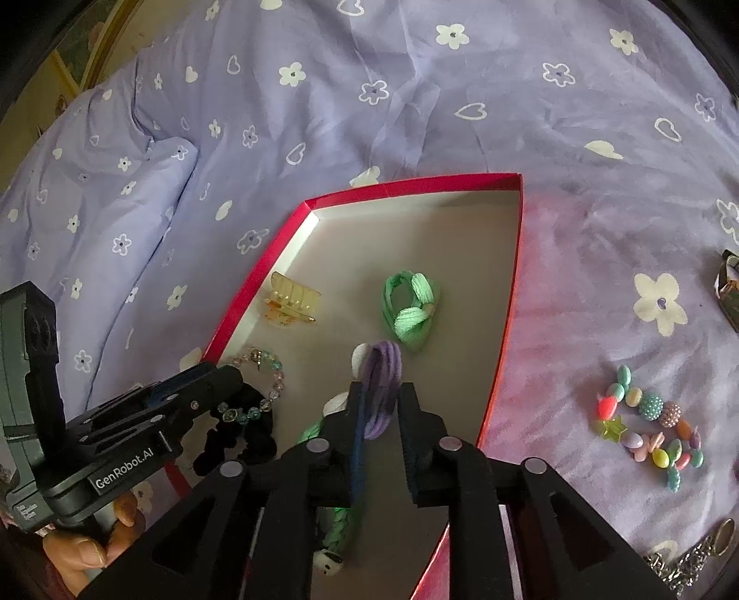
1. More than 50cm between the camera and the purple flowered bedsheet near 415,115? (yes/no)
No.
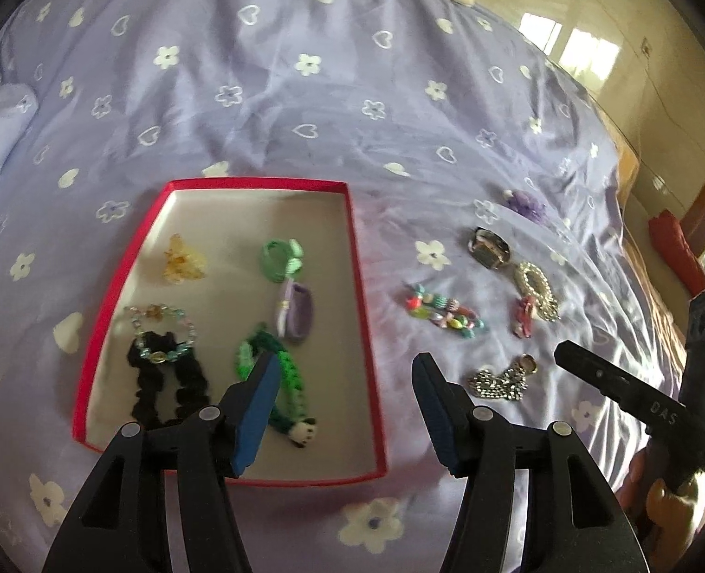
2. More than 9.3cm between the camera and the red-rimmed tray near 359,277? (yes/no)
Yes.
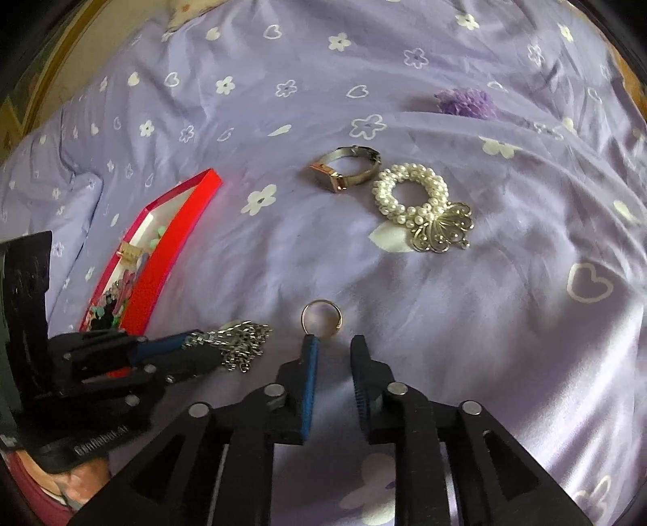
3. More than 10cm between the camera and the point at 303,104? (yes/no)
Yes.
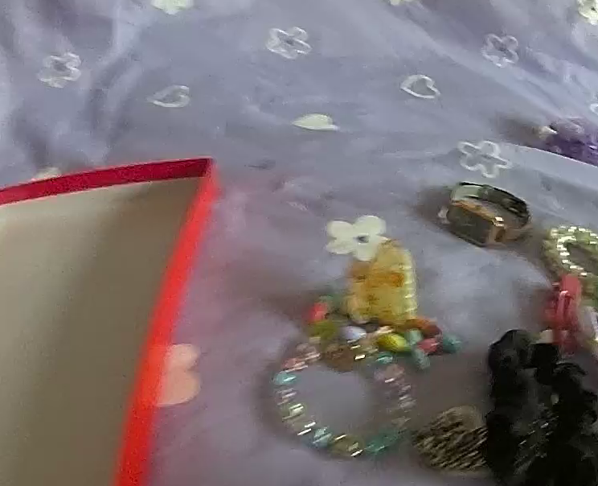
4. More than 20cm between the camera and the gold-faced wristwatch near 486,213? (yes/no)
Yes.
